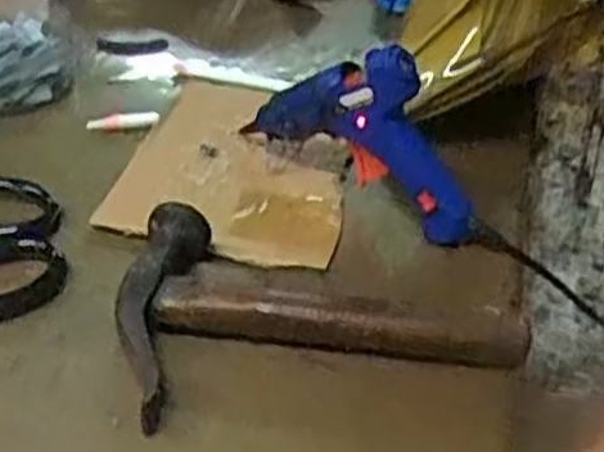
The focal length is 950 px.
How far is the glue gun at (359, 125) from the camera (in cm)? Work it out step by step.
Opposite edges: (257, 111), (471, 234)
True span: about 13.3 cm
Span in pixels = sqrt((471 - 257)^2 + (234 - 111)^2) = 247 px
Distance = focal length * true span / span in pixels = 950 * 13.3 / 247 = 51.2 cm
